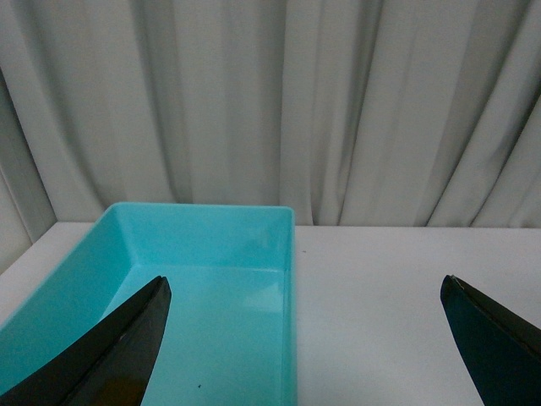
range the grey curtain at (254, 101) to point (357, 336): 13 inches
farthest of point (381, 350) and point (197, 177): Point (197, 177)
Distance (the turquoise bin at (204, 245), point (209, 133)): 6 inches
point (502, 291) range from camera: 18 inches
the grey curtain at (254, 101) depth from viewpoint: 18 inches
